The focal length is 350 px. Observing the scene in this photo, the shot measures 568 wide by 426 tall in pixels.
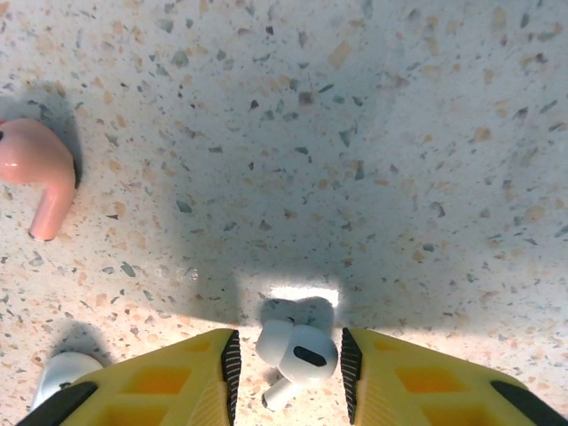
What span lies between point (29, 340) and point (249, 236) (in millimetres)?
83

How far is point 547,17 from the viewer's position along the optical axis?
69mm

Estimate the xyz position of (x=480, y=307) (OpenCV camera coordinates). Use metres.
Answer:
(0.053, 0.025, 0.094)

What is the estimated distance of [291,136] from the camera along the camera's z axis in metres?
0.081

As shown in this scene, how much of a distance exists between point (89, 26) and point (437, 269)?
101 millimetres

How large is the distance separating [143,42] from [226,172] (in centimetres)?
3.4

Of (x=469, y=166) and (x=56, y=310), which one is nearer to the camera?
(x=469, y=166)

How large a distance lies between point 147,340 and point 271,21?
95 mm

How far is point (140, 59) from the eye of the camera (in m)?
0.077

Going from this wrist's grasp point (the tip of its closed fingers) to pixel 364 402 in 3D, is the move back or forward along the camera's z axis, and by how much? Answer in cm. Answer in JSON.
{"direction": "back", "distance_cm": 2.1}

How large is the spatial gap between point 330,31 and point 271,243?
0.052 m

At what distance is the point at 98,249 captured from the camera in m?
0.096

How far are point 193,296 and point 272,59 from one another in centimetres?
6.6

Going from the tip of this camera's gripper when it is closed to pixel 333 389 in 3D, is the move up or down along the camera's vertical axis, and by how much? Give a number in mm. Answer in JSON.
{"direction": "down", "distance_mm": 20}

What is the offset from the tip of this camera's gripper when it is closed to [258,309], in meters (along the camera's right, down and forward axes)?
(-0.009, -0.008, 0.007)

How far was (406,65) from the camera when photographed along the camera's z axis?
0.074 metres

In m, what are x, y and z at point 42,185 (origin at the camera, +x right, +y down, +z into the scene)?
(-0.063, -0.008, 0.090)

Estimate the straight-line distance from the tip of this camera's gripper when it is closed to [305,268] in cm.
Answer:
2.1

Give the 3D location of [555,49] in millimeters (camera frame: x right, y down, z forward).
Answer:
(55, -34, 71)

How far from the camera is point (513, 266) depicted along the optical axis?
0.293 feet

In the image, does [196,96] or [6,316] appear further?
[6,316]

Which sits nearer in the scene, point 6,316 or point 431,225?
point 431,225

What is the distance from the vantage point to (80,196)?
9.0 cm

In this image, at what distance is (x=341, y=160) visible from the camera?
8.2cm

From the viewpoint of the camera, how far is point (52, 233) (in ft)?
0.297
